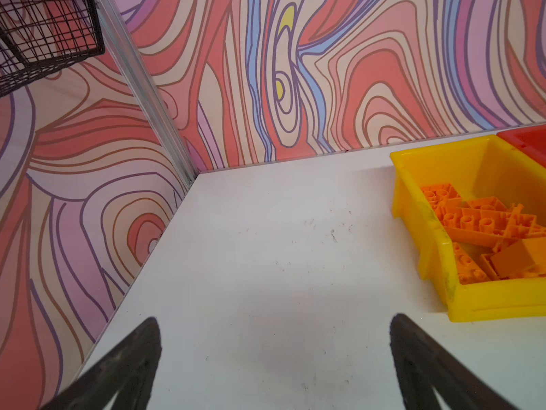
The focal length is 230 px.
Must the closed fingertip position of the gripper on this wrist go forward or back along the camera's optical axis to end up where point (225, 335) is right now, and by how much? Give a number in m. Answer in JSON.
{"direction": "forward", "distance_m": 0.169}

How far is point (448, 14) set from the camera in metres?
0.35

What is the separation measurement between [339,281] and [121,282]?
0.36 meters

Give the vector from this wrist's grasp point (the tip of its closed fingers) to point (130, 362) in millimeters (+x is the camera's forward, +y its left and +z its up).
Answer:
(-16, 49, -2)

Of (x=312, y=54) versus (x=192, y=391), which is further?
(x=312, y=54)

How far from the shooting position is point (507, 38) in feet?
1.19

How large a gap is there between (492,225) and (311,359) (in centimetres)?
22.0

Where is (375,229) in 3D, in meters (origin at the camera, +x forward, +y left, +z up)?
(0.316, -0.141, -0.032)

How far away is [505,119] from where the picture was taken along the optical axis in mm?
426

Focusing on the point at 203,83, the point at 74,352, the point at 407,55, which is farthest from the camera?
the point at 203,83

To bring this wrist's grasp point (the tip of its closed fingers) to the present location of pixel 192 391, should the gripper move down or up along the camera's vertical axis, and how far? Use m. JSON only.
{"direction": "down", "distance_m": 0.127}

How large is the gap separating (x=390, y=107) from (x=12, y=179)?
1.915ft

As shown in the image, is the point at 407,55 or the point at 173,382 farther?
the point at 407,55

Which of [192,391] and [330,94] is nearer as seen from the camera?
[192,391]

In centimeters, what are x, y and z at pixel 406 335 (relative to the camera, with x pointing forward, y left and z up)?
(8.2, -4.7, -4.3)

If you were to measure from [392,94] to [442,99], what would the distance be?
0.09 metres

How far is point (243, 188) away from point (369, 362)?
338mm

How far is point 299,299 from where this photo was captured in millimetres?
274

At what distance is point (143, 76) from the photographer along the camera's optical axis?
45.1 centimetres

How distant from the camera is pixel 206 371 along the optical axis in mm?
243

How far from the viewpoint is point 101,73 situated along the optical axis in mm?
390

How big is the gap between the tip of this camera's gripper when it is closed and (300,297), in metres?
0.19

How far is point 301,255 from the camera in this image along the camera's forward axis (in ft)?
1.04

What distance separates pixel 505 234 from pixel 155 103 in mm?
575

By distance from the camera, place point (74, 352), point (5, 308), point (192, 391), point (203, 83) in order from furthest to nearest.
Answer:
point (203, 83) → point (74, 352) → point (5, 308) → point (192, 391)

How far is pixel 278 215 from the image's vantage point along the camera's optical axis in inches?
15.28

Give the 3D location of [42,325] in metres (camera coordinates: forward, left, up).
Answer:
(0.284, 0.287, -0.140)
